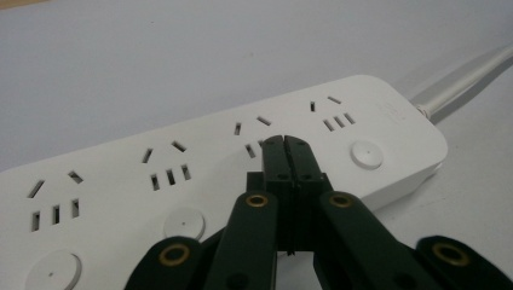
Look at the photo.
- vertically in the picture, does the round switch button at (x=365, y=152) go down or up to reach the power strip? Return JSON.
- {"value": "down"}
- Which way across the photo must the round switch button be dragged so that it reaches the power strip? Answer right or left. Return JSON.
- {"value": "left"}
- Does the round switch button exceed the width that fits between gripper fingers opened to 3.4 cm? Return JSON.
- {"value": false}
